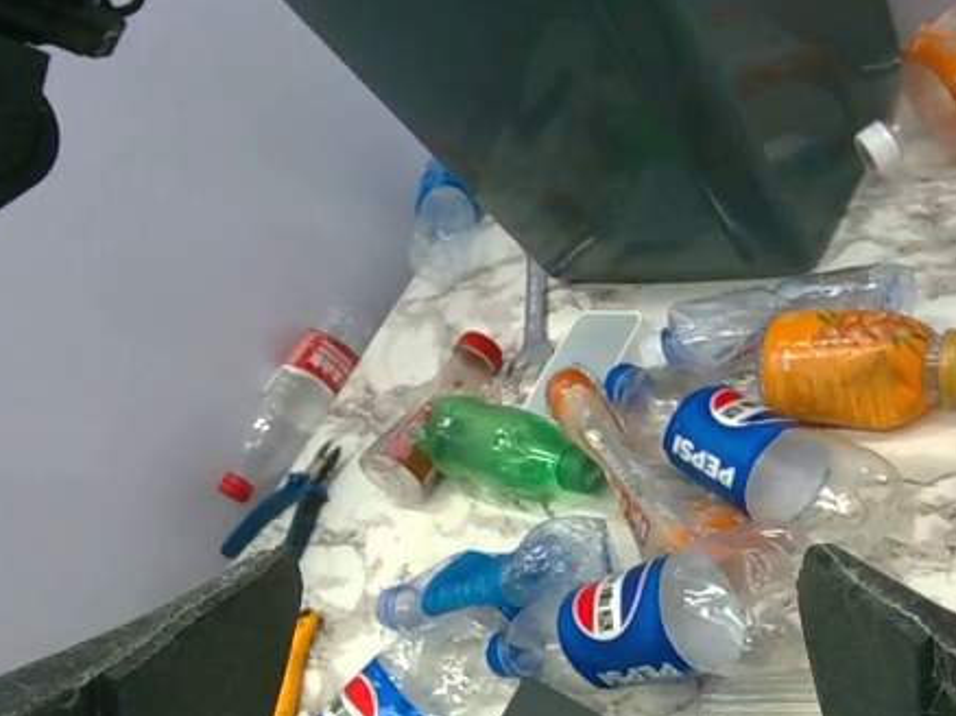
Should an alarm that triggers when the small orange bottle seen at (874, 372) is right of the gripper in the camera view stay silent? no
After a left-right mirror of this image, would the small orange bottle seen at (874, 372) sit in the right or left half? left
